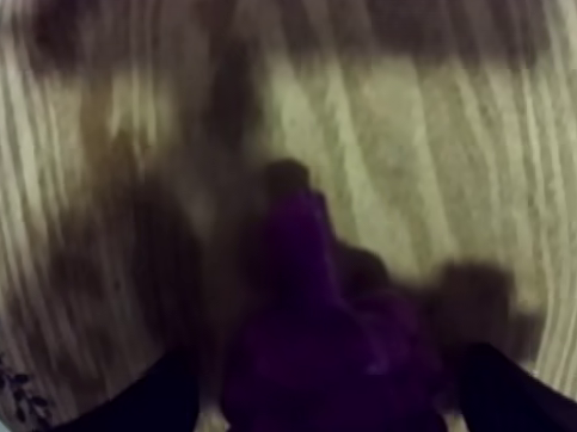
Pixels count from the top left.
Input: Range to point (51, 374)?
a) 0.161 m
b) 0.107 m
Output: a
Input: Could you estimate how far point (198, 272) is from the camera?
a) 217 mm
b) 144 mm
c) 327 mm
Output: b
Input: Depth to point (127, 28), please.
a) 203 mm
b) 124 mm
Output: b
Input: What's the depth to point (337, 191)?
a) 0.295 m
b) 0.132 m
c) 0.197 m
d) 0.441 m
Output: b
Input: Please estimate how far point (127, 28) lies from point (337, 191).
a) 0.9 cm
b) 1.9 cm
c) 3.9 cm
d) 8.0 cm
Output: d
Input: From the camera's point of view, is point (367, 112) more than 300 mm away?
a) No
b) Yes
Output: a
